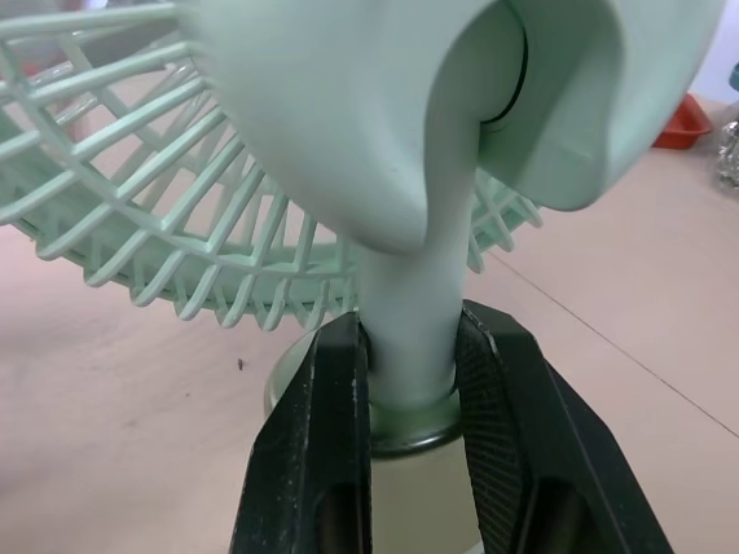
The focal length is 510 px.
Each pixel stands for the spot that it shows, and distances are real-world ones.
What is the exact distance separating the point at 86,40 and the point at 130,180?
0.020 m

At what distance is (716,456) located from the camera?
0.658ft

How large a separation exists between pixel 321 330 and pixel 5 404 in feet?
0.728

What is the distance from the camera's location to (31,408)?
0.740ft

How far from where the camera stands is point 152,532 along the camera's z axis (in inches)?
7.08

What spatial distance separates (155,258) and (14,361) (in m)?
0.220

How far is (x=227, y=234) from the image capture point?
0.281 feet

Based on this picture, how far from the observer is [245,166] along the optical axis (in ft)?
0.280

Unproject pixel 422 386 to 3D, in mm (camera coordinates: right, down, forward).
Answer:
(9, 19, 90)

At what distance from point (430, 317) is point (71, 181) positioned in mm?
57

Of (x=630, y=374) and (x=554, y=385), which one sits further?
(x=630, y=374)

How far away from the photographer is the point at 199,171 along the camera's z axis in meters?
0.086

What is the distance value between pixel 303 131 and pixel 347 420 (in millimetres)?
36

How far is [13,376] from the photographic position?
0.241 m

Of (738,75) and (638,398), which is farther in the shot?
(738,75)

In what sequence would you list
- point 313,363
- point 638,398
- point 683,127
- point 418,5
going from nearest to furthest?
point 418,5
point 313,363
point 638,398
point 683,127

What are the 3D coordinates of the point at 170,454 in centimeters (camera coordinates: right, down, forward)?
(-8.1, 7.2, 20.5)

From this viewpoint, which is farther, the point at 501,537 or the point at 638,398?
the point at 638,398

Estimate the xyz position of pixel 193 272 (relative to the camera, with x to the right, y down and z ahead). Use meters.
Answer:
(-0.031, -0.001, 0.089)

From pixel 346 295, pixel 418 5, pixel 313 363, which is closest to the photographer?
pixel 418 5

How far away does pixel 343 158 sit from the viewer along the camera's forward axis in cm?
5.6

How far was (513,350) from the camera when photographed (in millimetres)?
72

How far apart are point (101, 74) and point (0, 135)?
0.018 m
